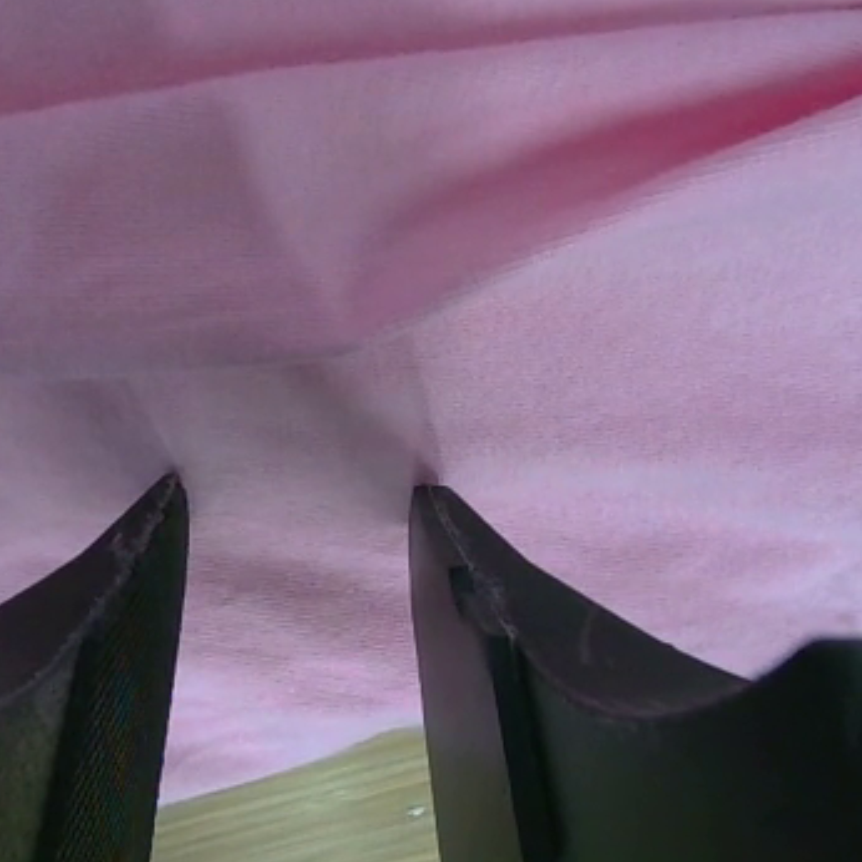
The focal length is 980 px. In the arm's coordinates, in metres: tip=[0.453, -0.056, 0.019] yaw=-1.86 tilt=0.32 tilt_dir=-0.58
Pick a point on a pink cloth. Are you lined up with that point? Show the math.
Pink cloth: at (619, 155)
Where the gripper would land: (302, 483)
Error right in the image ≈ 0.040 m
Error up in the image ≈ 0.054 m
Image right, in the arm's axes = (cos(yaw), sin(yaw)) = (cos(-1.86), sin(-1.86)) = (-0.285, -0.958)
Image up, in the arm's axes = (-sin(yaw), cos(yaw)) = (0.958, -0.285)
Move = error right × image right + error up × image up = 0.040 × (-0.285, -0.958) + 0.054 × (0.958, -0.285) = (0.040, -0.054) m
Goal = tip + move = (0.453, -0.056) + (0.040, -0.054) = (0.493, -0.110) m
Distance to move = √(0.040² + (-0.054)²) = 0.067 m
Lined up (within 0.02 m)? 0.067 ≥ 0.02, so no
